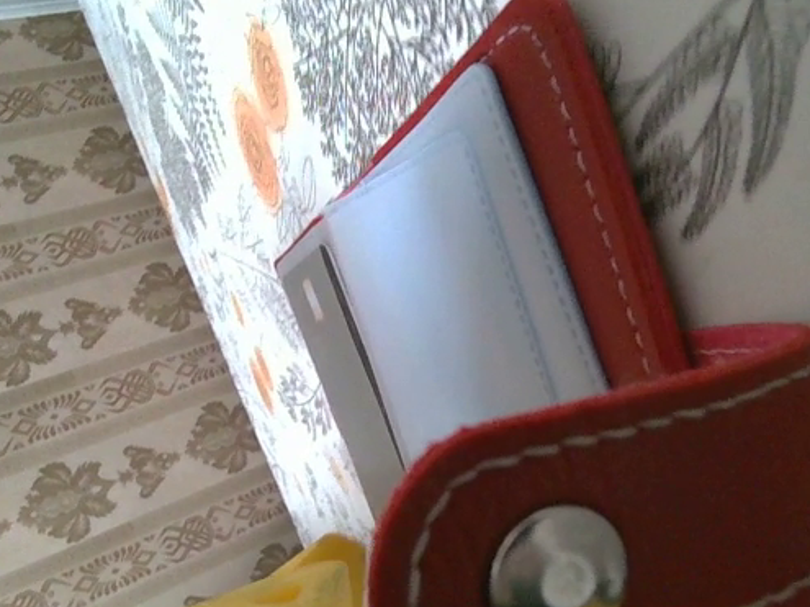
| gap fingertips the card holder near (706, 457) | 2 inches |
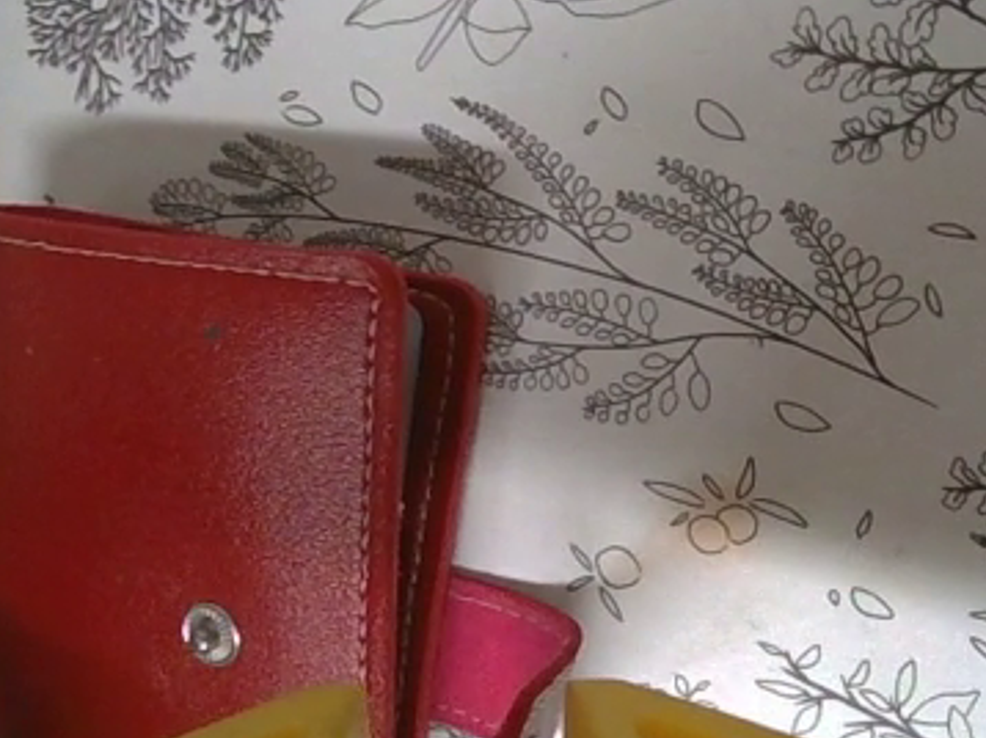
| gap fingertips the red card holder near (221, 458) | 2 inches |
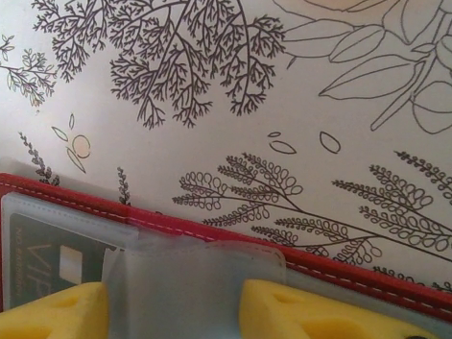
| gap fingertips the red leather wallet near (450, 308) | 2 inches |
